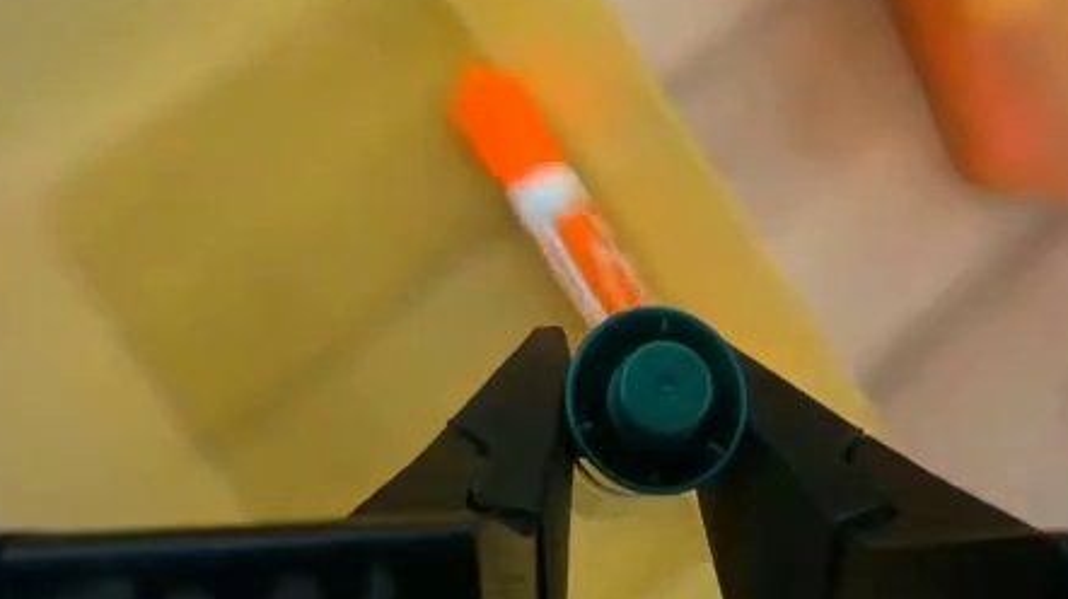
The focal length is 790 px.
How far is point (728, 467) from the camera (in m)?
0.082
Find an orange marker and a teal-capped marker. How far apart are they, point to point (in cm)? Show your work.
Orange marker: at (501, 124), depth: about 18.3 cm
Teal-capped marker: at (656, 377), depth: about 8.1 cm
Offset across the image: about 4.7 cm
Depth offset = 18.3 - 8.1 = 10.2 cm
Distance = sqrt(offset across the image^2 + depth offset^2) = sqrt(4.7^2 + 10.2^2) = 11.2 cm
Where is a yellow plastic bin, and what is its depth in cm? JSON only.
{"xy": [167, 274], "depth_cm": 18.1}
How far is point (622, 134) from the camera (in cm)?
20.3
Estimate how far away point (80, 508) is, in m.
0.177
